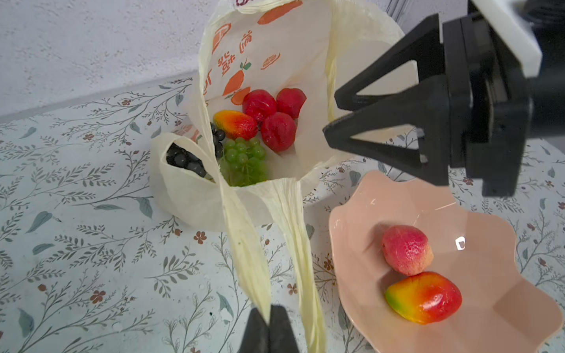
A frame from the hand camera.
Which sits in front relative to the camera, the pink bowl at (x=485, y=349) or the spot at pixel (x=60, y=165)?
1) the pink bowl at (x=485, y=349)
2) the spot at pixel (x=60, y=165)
1)

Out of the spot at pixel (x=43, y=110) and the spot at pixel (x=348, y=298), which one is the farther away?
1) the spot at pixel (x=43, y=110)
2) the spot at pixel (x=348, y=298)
1)

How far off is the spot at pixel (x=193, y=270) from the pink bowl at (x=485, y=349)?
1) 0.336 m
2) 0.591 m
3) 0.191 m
1)

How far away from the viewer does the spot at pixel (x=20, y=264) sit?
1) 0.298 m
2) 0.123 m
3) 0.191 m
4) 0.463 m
1)

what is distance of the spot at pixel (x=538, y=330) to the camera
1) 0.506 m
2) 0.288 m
2)

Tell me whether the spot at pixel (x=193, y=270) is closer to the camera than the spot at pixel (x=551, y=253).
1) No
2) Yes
2)

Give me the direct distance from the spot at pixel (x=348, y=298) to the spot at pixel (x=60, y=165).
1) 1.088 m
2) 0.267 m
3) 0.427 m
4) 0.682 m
3)

